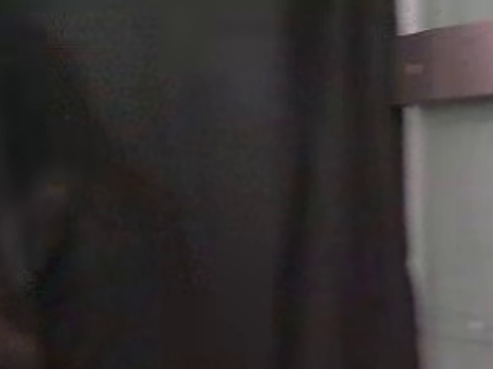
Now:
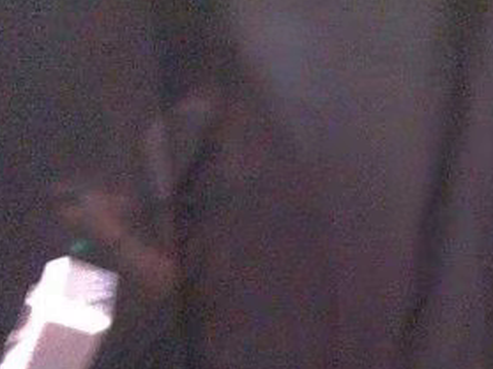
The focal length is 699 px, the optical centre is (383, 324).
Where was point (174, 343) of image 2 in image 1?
out of view
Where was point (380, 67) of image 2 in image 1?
[227, 152]
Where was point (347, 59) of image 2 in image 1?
[194, 146]
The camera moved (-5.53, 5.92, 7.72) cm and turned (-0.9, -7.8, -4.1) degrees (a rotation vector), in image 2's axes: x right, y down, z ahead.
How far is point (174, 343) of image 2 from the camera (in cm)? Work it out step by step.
In image 1: out of view, so can't triangulate
Depth ≈ 80.8 cm
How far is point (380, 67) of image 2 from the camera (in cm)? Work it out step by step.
In image 1: (227, 152)
Lens distortion: small
With the camera's turn undone = (227, 152) rotated by (0.9, 7.8, 4.1) degrees = (337, 137)
Shift in y = 137 - 67 = 70 px
Pixels from centre = 137 - 324 = -187 px
Depth = (focal length · move down - pixels from centre · move ahead) / shift = (699 · 5.92 - (-187) · 7.72) / 70 = (4138.08 - (-1443.64)) / 70 = 5581.72 / 70 = 79.7 cm
